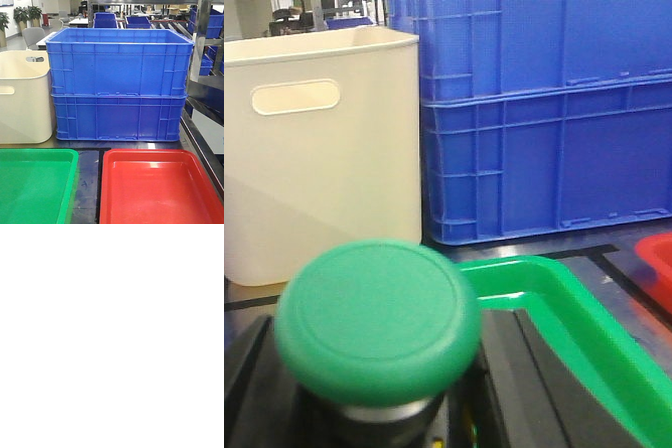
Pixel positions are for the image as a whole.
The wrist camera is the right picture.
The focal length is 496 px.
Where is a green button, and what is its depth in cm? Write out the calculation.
Position in the image: (375, 322)
Endpoints: (274, 323), (479, 323)
Apparent span = 479 − 274 = 205 px
Real span ≈ 3.5 cm
Depth = focal length × real span / apparent span = 496 × 3.5 / 205 = 8.5 cm
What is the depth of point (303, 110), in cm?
44.7
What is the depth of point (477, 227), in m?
0.554
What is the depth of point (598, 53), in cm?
50.0
